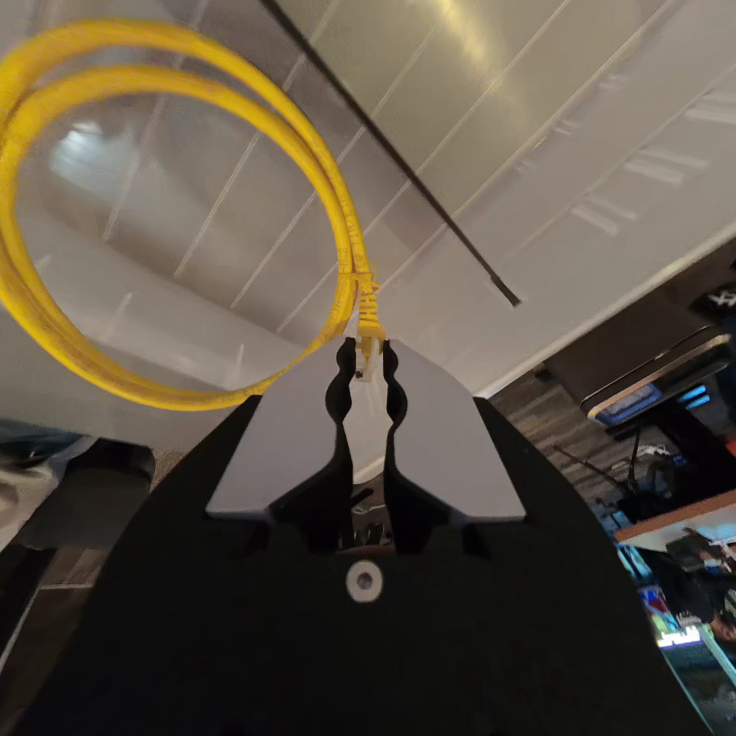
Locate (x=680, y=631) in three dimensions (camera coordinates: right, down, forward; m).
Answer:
(3.764, 3.174, 3.714)

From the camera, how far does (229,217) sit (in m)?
0.165

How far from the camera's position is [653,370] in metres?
0.949

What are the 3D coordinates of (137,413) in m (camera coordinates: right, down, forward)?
(-0.191, 0.037, 0.255)

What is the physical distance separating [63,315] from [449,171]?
0.189m

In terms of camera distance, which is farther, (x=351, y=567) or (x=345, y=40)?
(x=345, y=40)

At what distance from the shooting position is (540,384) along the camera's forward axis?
1559mm

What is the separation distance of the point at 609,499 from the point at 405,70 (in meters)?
4.356

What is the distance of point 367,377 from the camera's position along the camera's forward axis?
5.48 inches

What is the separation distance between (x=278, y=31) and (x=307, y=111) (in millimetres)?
26

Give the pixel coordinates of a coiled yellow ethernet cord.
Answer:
(167,239)

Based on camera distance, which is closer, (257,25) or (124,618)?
(124,618)

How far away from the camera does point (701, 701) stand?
3699 millimetres

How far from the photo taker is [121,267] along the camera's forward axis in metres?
0.173

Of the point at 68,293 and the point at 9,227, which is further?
the point at 68,293

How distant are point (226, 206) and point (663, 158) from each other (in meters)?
0.194

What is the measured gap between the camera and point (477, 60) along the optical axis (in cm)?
13.8

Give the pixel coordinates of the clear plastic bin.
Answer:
(518, 139)

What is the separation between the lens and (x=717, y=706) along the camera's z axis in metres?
3.583
